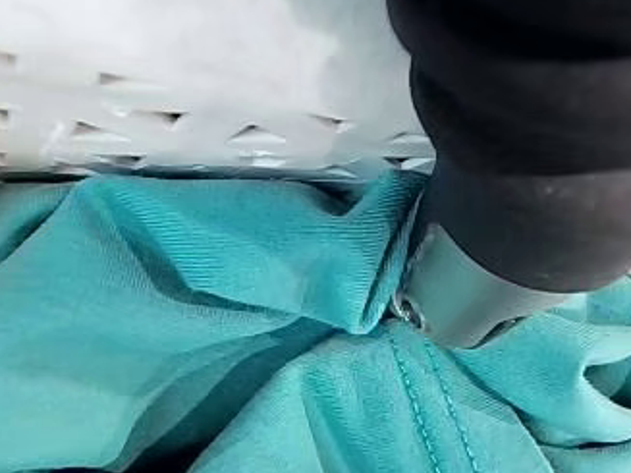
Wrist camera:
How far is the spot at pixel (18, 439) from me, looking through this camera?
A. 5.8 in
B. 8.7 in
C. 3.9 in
C.
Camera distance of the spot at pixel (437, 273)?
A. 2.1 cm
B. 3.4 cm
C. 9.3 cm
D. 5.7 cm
C.
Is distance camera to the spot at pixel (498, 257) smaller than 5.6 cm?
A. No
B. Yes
A.
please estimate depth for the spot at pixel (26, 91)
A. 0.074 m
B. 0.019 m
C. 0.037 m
A.
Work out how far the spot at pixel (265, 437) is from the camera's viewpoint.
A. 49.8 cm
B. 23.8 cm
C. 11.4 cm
C.
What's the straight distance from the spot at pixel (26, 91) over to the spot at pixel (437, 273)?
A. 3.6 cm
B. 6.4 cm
B.
